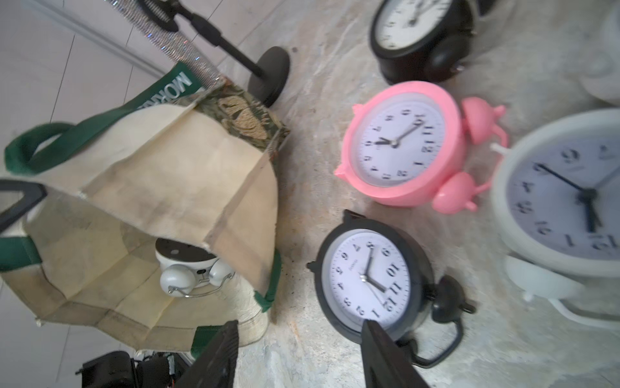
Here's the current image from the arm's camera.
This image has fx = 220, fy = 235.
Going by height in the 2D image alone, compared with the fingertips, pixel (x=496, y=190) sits higher.
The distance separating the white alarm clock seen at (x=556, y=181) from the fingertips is 17.3 centimeters.
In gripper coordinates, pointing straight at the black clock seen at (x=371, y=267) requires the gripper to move down.
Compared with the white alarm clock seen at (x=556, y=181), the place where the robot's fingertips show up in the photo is lower.
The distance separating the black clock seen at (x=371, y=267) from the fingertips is 11.4 centimeters.
